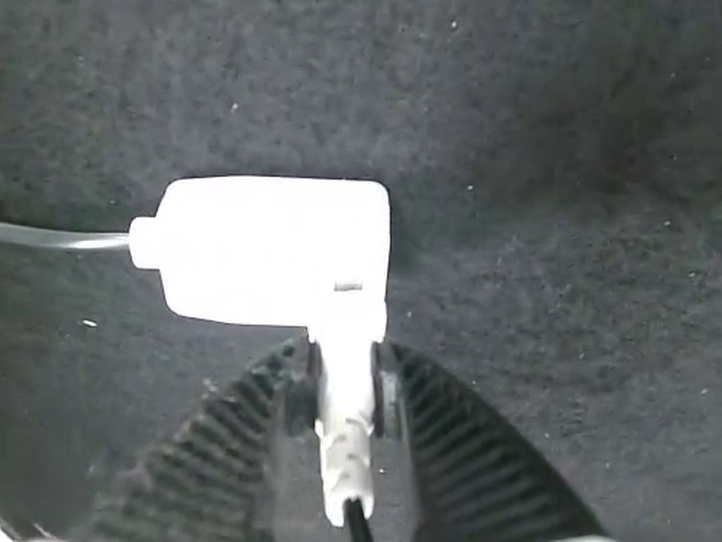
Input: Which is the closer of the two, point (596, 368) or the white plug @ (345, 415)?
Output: the white plug @ (345, 415)
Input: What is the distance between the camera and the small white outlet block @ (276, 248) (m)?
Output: ~0.142 meters
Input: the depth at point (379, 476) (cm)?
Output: ~22.2 centimeters
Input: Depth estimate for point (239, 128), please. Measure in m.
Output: ~0.139 meters
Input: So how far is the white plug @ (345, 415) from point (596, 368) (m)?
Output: ~0.091 meters
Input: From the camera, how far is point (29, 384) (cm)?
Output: ~19.9 centimeters
